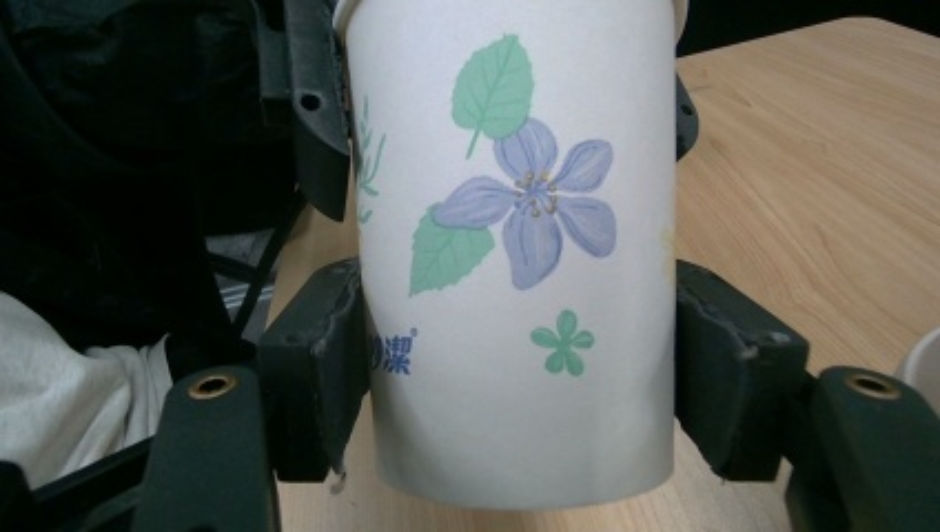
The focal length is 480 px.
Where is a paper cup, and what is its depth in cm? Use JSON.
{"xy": [513, 94], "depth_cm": 6.5}
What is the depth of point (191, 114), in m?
0.287
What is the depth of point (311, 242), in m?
0.377
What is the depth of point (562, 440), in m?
0.069
